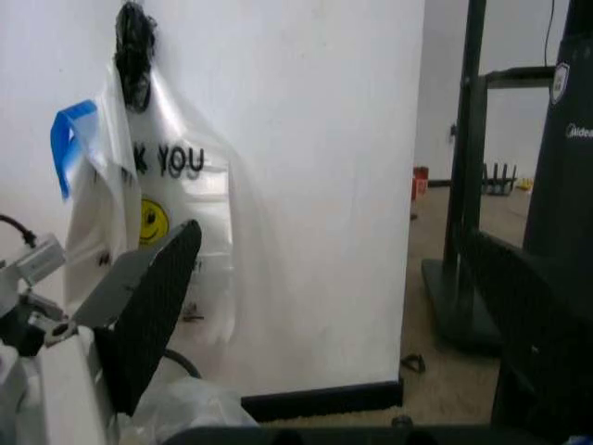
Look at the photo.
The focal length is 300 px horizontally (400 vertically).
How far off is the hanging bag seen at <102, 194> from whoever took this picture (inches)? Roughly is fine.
About 19 in.
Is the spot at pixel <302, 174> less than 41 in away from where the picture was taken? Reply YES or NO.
YES.
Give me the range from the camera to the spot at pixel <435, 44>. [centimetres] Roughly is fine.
About 259 cm.
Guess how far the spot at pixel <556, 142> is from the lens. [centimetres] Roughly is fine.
About 45 cm.
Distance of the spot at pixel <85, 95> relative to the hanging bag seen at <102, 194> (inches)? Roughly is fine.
About 5 in.
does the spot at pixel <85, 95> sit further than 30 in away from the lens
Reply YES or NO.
NO.
